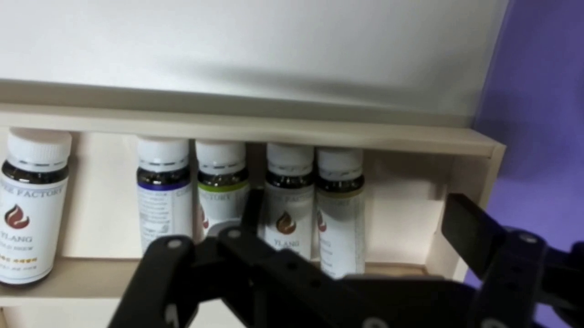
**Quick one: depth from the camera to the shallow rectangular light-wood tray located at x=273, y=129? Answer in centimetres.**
I'd say 14.3 centimeters.

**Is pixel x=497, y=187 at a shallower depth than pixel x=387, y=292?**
nope

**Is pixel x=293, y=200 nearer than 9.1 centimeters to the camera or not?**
nope

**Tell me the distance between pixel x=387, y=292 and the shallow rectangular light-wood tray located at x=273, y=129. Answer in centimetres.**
roughly 8.0 centimeters

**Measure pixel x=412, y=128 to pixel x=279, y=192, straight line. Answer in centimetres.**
It's about 7.2 centimeters.

